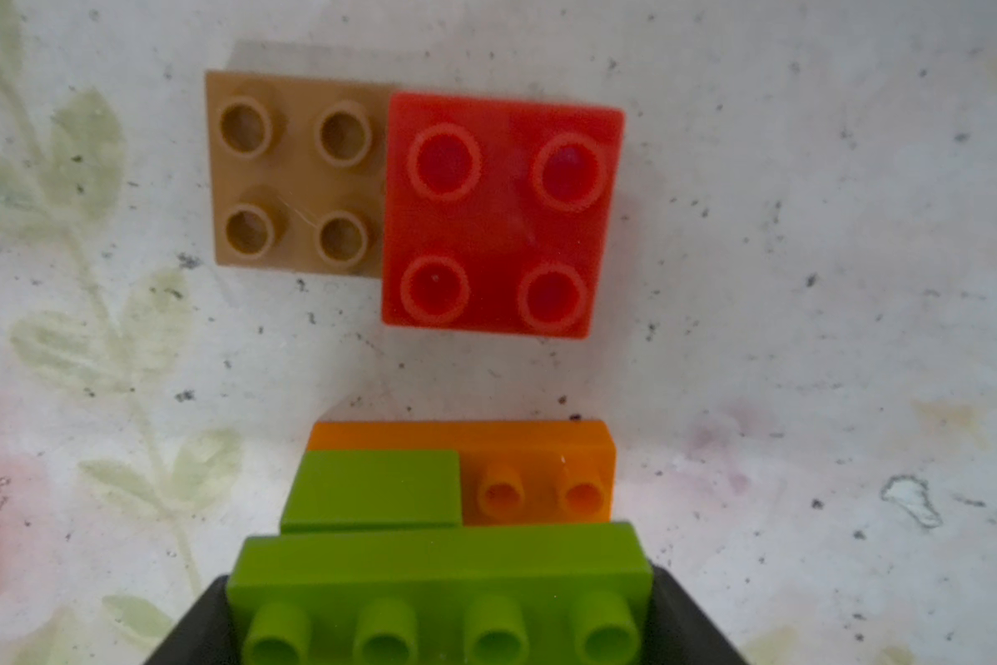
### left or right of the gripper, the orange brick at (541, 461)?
Right.

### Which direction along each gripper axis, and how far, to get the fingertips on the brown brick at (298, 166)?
The TCP reaches the brown brick at (298, 166) after a tool-frame translation of 2.4 cm to the left, 6.2 cm up and 3.0 cm forward.

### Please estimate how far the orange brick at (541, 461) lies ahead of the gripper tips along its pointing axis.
2.4 cm along the approach axis.

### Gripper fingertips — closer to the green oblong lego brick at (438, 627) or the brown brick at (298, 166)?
The green oblong lego brick, it's closer.

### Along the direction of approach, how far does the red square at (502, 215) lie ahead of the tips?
Roughly 0.9 cm.

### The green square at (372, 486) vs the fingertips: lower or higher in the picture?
In the picture, the green square at (372, 486) appears higher than the fingertips.

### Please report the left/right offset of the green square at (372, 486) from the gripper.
1.2 cm to the left, more or less.

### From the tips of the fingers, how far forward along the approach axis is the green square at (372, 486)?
Looks like 1.3 cm.

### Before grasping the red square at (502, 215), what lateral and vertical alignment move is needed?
It needs 0.9 cm to the right and 6.2 cm up.

